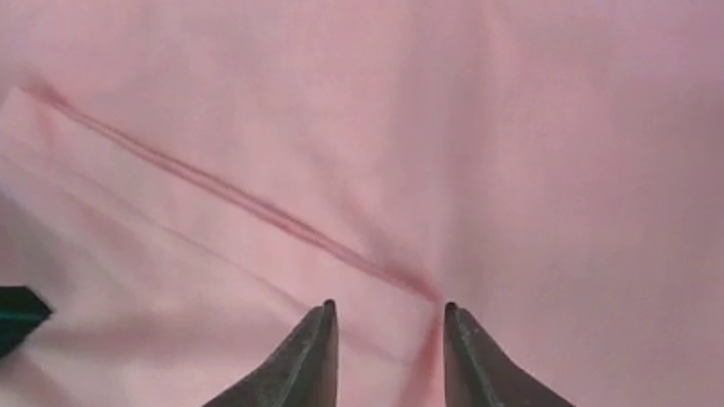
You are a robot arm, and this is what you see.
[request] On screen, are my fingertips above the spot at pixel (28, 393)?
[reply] Yes.
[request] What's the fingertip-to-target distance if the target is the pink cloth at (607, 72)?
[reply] Something like 78 millimeters.
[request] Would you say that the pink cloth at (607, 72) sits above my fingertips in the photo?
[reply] Yes.
